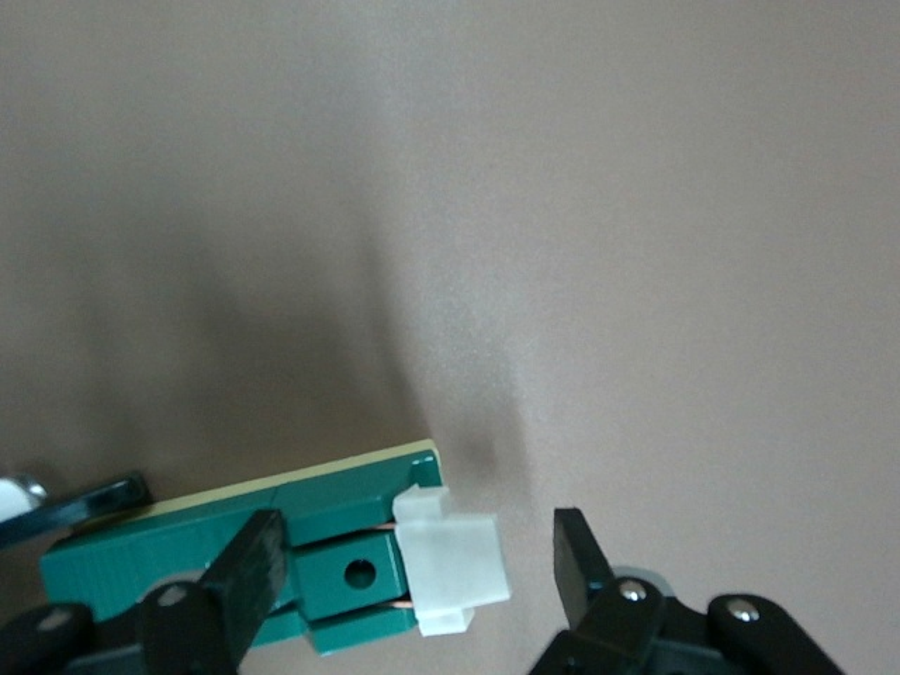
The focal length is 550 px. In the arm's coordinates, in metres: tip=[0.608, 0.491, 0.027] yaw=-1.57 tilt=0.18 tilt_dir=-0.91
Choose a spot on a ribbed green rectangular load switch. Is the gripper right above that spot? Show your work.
Ribbed green rectangular load switch: pixel (345, 568)
Spot straight below the gripper: (417, 537)
Gap right in the image ~ -0.021 m
Gap up in the image ~ -0.005 m
Image right, in the arm's axes = (cos(yaw), sin(yaw)) = (cos(-1.57), sin(-1.57)) = (0.001, -1.000)
Image up, in the arm's axes = (-sin(yaw), cos(yaw)) = (1.000, 0.001)
Move = gap right * image right + gap up * image up = -0.021 * (0.001, -1.000) + (-0.005) * (1.000, 0.001) = (-0.005, 0.021) m
Target = tip + move = (0.608, 0.491) + (-0.005, 0.021) = (0.603, 0.512) m
Distance to move = sqrt((-0.005)**2 + 0.021**2) = 0.022 m
Lined up (within 0.02 m)? 0.022 >= 0.02, so no
